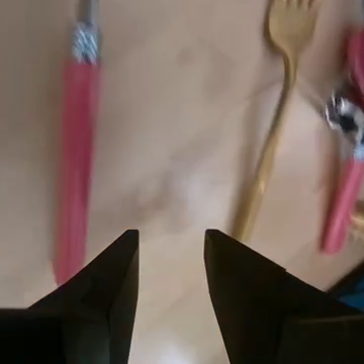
sideways and vertical correction to aim the gripper at the red-handled utensil at (x=78, y=152)? Measure in inches. Reply in plain English.
Getting the TCP in line with the red-handled utensil at (x=78, y=152) takes 1.3 inches to the left and 1.0 inches up.
In gripper-forward terms, how far away is the gold fork at (x=277, y=122) from the tips? Measure in inches. Reply in plain English.
Ignoring sideways offset, the gold fork at (x=277, y=122) is ahead of the fingertips along the gripper's axis by 2.6 inches.
If you want to line up with the gold fork at (x=277, y=122), is it a left or a right move? Reply in plain English.
To line up with the gold fork at (x=277, y=122), the gripper must shift right.
I need the approach-axis distance from the fingertips to the red-handled utensil at (x=78, y=152). Measure in inches. Reply in plain English.
Depth-wise, along the approach, the red-handled utensil at (x=78, y=152) lies in front of the fingers by 0.8 inches.
In the camera on the hand, the gold fork at (x=277, y=122) is how much up or down from the gripper center line? Measure in inches. Reply in plain English.
For the arm to point straight at the gold fork at (x=277, y=122), its up/down shift in the gripper's own frame is 1.2 inches up.
